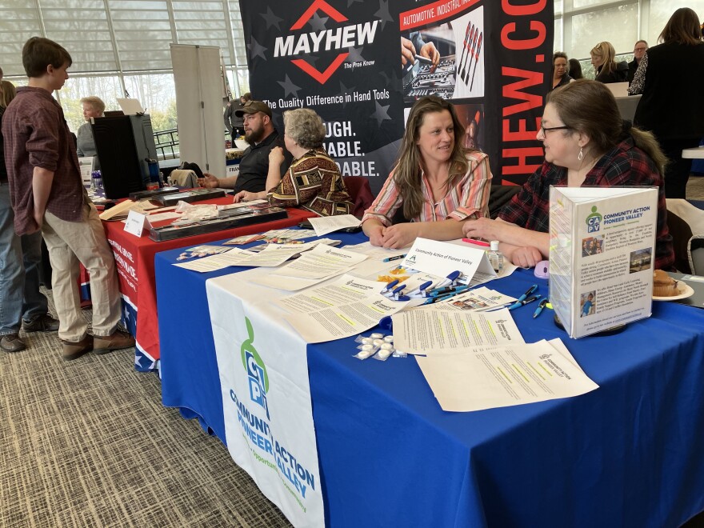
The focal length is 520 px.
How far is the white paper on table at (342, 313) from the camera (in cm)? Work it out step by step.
Edge pixels: (286, 320), (385, 283)
Real span across the view ~ 24.3 cm
Apparent span = sqrt((385 - 286)**2 + (320 - 283)**2) = 106 px
Distance = focal length * real span / apparent span = 520 * 24.3 / 106 = 119.2 cm
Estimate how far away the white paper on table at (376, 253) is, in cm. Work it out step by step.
Edge pixels: (343, 247), (403, 256)
Real span across the view ~ 19.7 cm
Apparent span = sqrt((403 - 343)**2 + (256 - 247)**2) = 61 px
Distance = focal length * real span / apparent span = 520 * 19.7 / 61 = 167.9 cm
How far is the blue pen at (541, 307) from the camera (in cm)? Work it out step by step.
Edge pixels: (546, 297), (535, 318)
Real span across the view ~ 5.1 cm
Apparent span = sqrt((546 - 535)**2 + (318 - 297)**2) = 24 px
Distance = focal length * real span / apparent span = 520 * 5.1 / 24 = 110.5 cm
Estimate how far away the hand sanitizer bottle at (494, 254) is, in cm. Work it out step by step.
Edge pixels: (490, 241), (500, 271)
Real span across the view ~ 8.6 cm
Apparent span = sqrt((500 - 490)**2 + (271 - 241)**2) = 32 px
Distance = focal length * real span / apparent span = 520 * 8.6 / 32 = 139.8 cm
